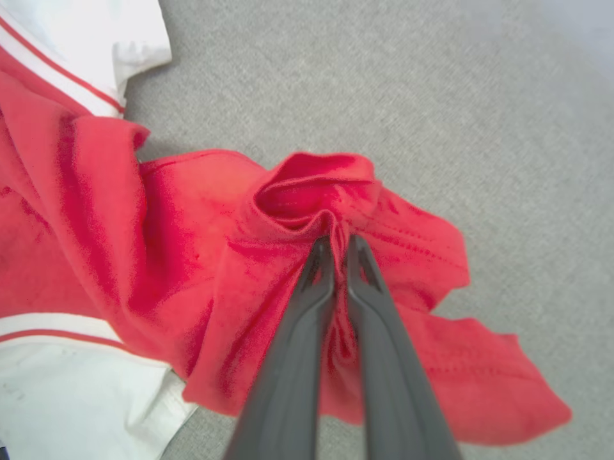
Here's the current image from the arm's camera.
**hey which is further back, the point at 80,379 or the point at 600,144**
It's the point at 600,144.

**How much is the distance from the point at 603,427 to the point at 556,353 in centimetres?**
About 6.4 cm.

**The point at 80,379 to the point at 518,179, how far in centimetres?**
Roughly 29.2 cm.

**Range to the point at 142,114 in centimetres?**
I'd estimate 18.9 cm.

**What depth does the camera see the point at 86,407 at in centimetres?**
17.6 cm.

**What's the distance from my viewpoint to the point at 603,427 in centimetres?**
About 18.3 cm.

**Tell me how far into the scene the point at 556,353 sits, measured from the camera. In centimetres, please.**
It's 18.6 cm away.

